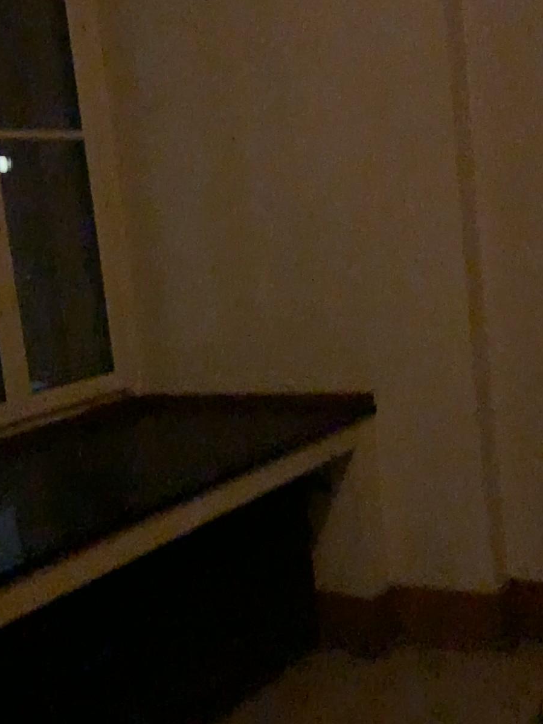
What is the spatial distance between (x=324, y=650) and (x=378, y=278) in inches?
54.4

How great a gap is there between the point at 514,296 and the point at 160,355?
1.45 meters

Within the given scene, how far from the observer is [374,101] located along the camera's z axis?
3347mm

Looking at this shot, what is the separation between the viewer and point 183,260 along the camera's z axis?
3842mm

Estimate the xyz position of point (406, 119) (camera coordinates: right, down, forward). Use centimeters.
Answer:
(47, -84, 331)

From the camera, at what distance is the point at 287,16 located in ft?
11.3

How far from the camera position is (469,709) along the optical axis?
3.09 meters

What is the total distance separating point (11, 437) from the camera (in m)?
3.47

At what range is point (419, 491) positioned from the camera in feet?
11.6

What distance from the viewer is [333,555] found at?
359cm

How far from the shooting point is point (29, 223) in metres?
4.08

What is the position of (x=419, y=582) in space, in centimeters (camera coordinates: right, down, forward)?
(55, 82, 360)

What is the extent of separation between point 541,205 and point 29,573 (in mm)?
2070

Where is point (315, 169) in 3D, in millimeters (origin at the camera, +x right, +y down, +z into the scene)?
(161, -706, 3504)

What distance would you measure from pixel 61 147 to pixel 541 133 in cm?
189

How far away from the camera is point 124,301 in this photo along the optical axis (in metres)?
3.92
